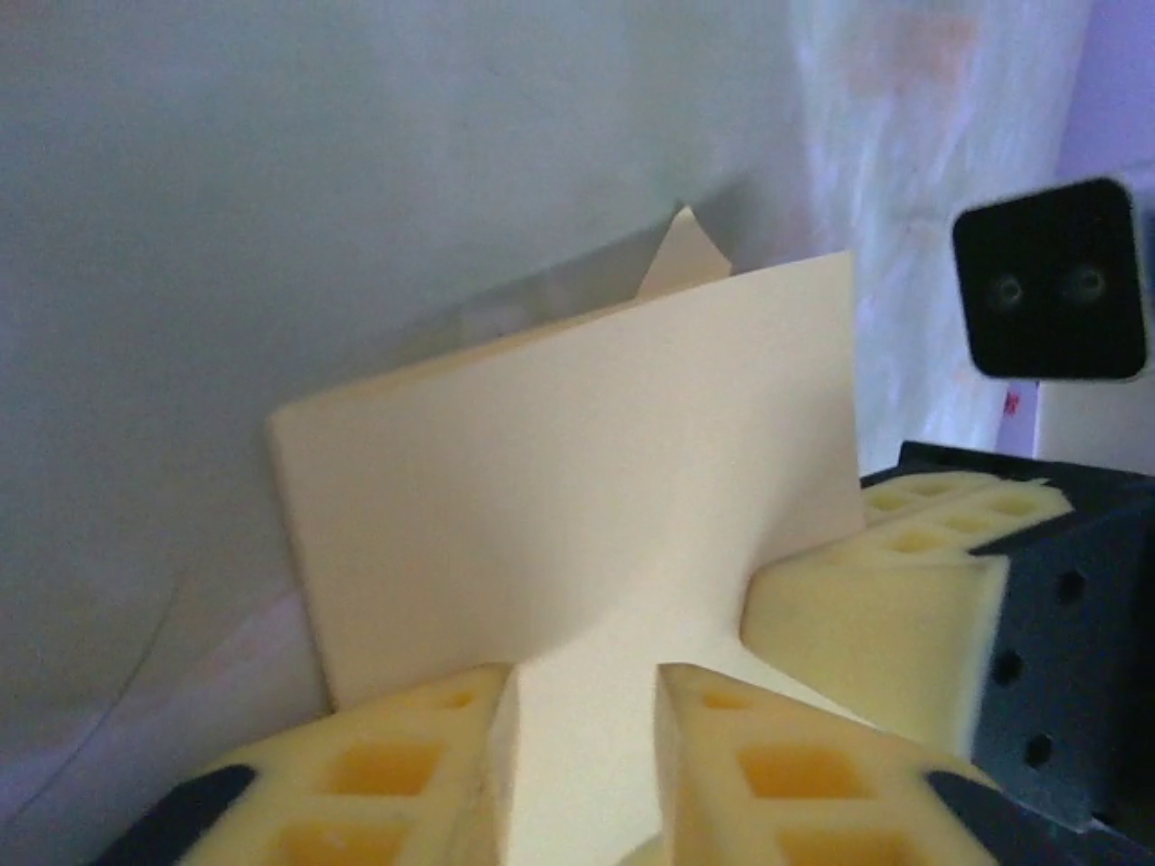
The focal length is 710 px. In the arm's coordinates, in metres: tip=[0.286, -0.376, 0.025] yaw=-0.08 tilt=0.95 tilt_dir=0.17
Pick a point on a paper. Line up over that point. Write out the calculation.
Paper: pixel (560, 500)
Going straight down, the gripper lands at: (560, 642)
Offset right in the image ~ 0.001 m
Offset up in the image ~ 0.021 m
Image right, in the arm's axes = (cos(yaw), sin(yaw)) = (cos(-0.08), sin(-0.08)) = (0.997, -0.080)
Image up, in the arm's axes = (-sin(yaw), cos(yaw)) = (0.080, 0.997)
Move = offset right * image right + offset up * image up = 0.001 * (0.997, -0.080) + 0.021 * (0.080, 0.997) = (0.003, 0.021) m
Goal = tip + move = (0.286, -0.376) + (0.003, 0.021) = (0.289, -0.355) m
Length of the move = sqrt(0.003**2 + 0.021**2) = 0.021 m
Already lined up (within 0.02 m)? 0.021 >= 0.02, so no
